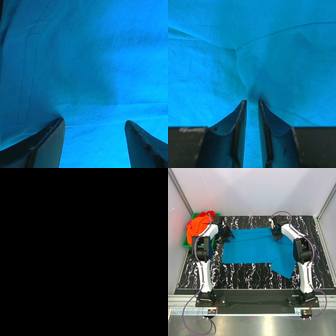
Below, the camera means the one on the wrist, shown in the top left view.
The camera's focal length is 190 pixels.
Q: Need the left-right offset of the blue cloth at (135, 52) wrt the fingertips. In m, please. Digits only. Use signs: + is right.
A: 0.032
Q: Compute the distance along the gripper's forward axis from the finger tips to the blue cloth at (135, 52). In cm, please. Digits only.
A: 4.1
